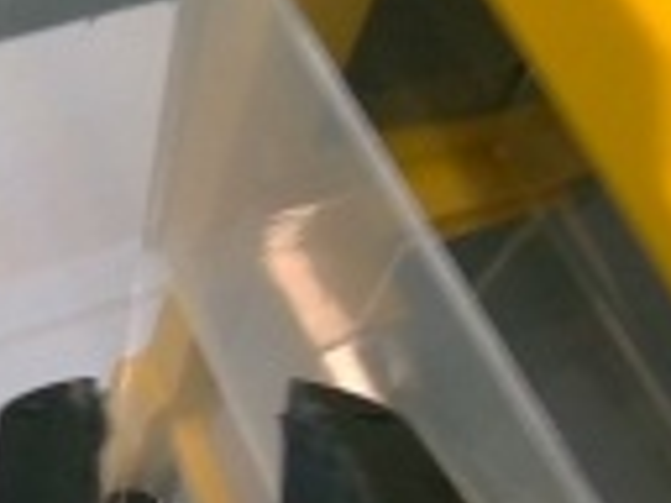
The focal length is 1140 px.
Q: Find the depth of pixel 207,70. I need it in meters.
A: roughly 0.148m
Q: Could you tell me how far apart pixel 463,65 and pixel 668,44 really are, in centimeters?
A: roughly 9.6cm
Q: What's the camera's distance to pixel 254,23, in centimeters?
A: roughly 13.3cm
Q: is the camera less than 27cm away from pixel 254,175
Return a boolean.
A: true
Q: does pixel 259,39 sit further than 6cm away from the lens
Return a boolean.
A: true
